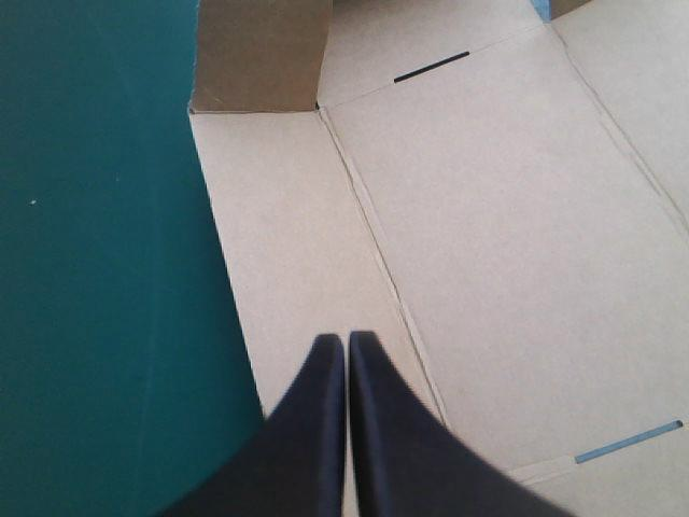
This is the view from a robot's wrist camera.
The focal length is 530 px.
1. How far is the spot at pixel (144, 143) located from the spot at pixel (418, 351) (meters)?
That's roughly 0.260 m.
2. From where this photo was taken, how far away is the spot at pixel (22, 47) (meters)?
The depth is 0.481 m.
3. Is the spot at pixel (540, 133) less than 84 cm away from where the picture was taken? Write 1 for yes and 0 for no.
1
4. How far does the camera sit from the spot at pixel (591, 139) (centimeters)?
I'd say 34.8 cm.
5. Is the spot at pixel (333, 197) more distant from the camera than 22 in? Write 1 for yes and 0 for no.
0
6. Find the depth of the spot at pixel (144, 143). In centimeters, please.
It's 41.3 cm away.
